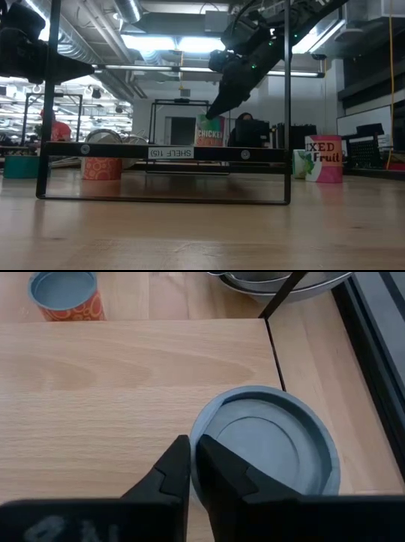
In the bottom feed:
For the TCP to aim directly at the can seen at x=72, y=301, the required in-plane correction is 10.6 centimeters left and 6.9 centimeters up.
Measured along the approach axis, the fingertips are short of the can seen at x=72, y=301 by 15.1 centimeters.
